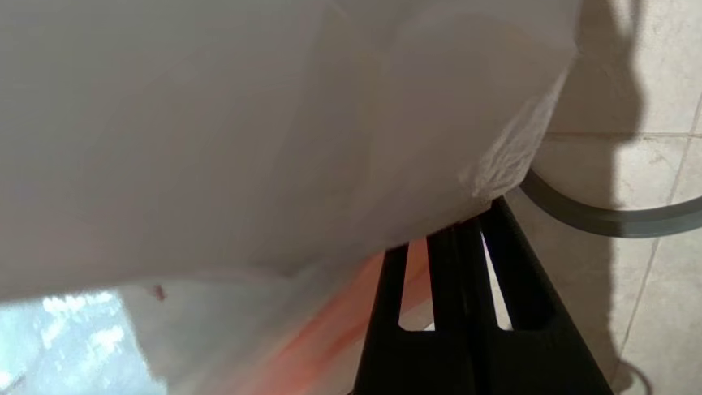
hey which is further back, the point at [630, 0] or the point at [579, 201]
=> the point at [579, 201]
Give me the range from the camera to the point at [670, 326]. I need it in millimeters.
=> about 471 mm
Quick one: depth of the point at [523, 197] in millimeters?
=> about 417 mm
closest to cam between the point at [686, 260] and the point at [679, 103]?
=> the point at [679, 103]
